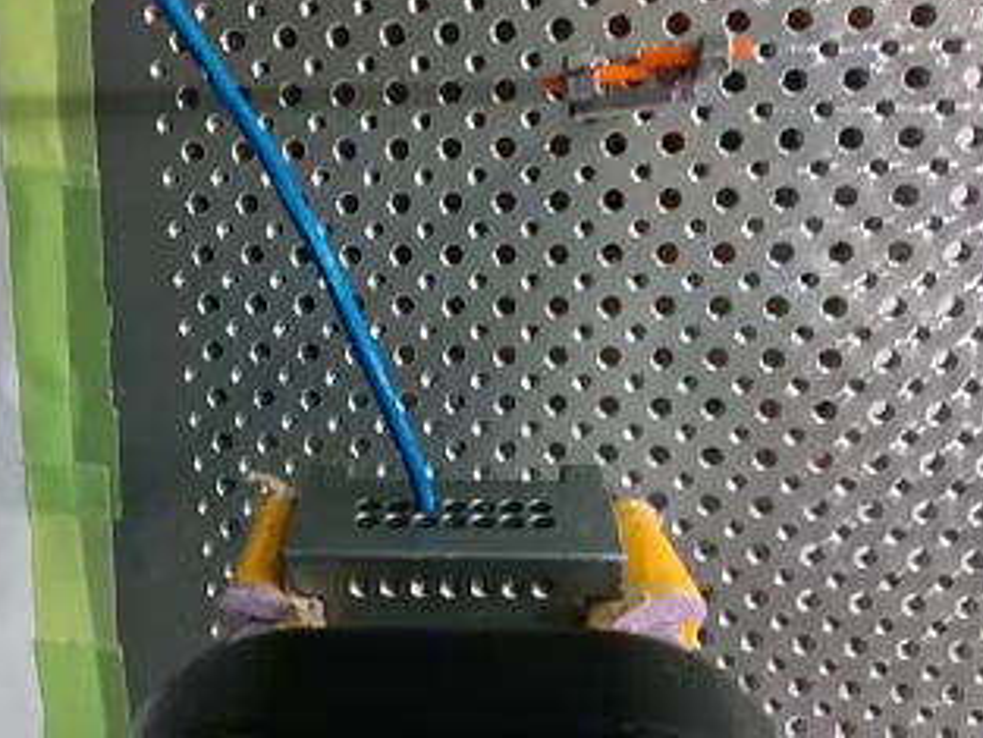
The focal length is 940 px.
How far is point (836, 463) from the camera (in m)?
0.363
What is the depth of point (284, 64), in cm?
35.1
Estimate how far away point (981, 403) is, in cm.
34.9
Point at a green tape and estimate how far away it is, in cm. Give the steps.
Position in the image: (70, 466)
Opposite edges: (19, 363), (107, 358)
Apparent span = sqrt((107 - 19)**2 + (363 - 358)**2) = 88 px
Real span ~ 3.9 cm
Distance = focal length * real span / apparent span = 940 * 3.9 / 88 = 41.7 cm
